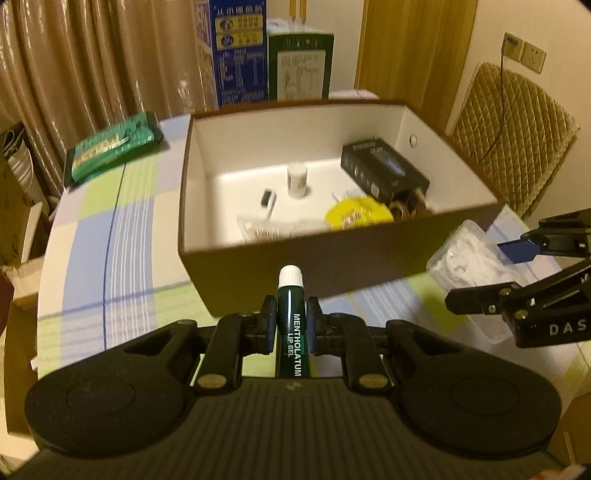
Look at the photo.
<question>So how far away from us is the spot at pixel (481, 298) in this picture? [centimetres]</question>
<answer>12.0 centimetres</answer>
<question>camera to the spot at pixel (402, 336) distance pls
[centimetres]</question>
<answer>8.1 centimetres</answer>
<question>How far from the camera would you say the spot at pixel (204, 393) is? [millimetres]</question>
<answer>57 millimetres</answer>
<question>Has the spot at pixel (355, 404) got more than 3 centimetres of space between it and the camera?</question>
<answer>Yep</answer>
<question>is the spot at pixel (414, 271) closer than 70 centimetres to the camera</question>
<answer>Yep</answer>
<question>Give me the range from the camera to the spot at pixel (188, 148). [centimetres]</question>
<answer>29.1 centimetres</answer>
